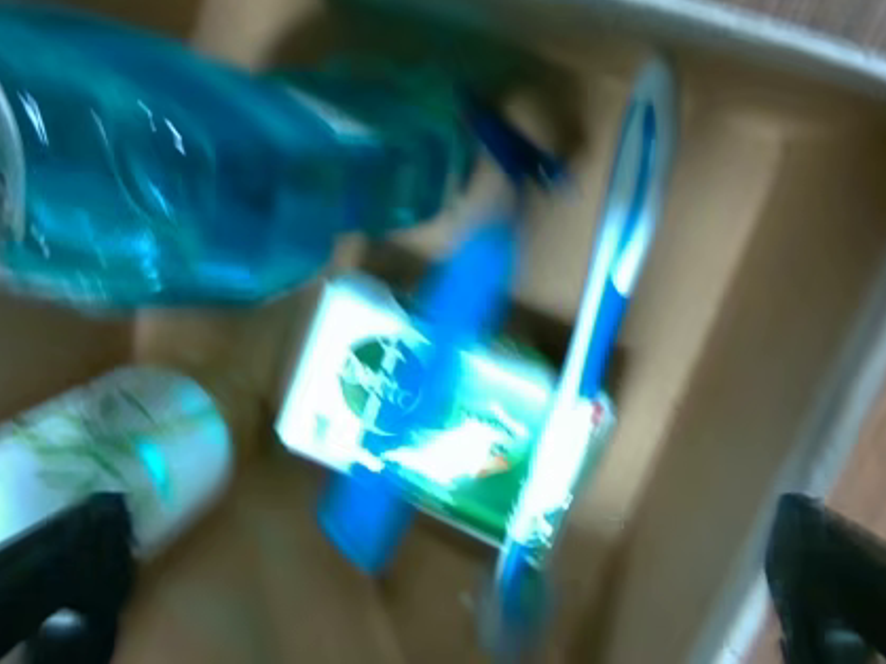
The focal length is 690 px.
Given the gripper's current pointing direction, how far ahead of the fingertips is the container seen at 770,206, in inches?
Approximately 4.4 inches.
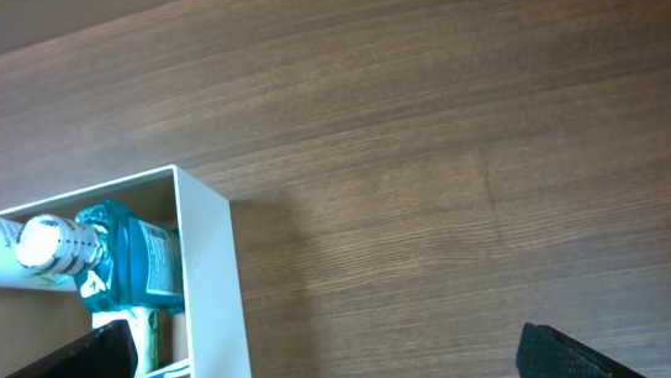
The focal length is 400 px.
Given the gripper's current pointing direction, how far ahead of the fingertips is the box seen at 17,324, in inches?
Approximately 7.5 inches.
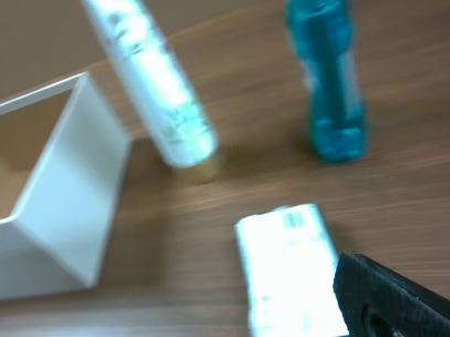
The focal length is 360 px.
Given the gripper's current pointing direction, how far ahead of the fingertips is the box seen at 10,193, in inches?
Approximately 12.5 inches.
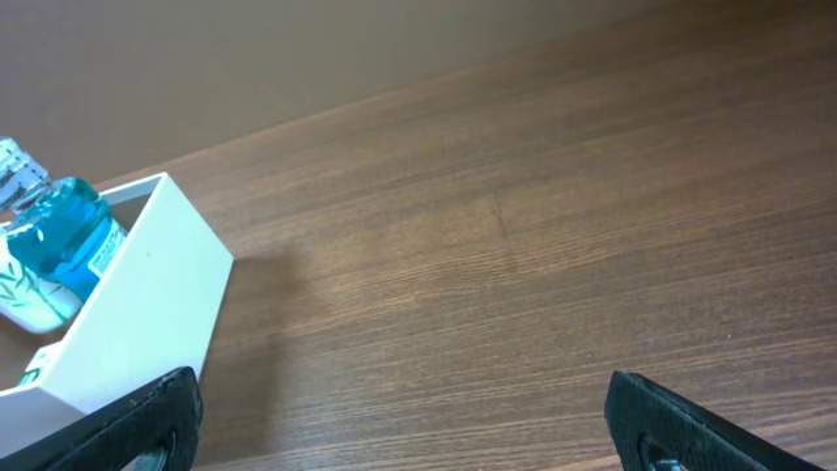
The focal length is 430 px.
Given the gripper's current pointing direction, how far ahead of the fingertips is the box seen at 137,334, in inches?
Approximately 5.4 inches.
